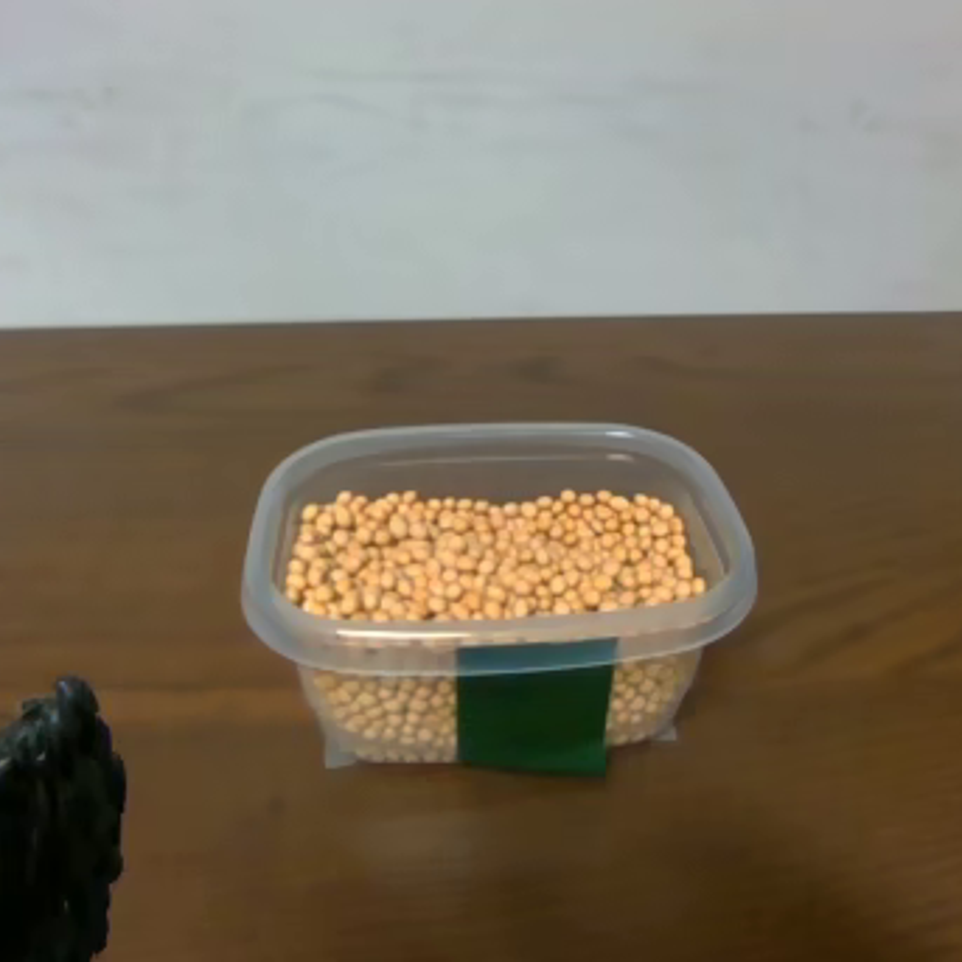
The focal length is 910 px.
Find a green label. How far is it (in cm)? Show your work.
Position in the image: (525, 713)
Opposite edges: (457, 699), (608, 708)
Size in pixels = √((608 − 457)² + (708 − 699)²) = 151 px
Real size ≈ 4.6 cm
Depth = focal length × real size / size in pixels = 910 × 4.6 / 151 = 27.7 cm
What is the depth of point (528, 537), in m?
0.326
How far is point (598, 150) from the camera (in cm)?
57.5
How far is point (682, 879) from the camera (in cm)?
27.0
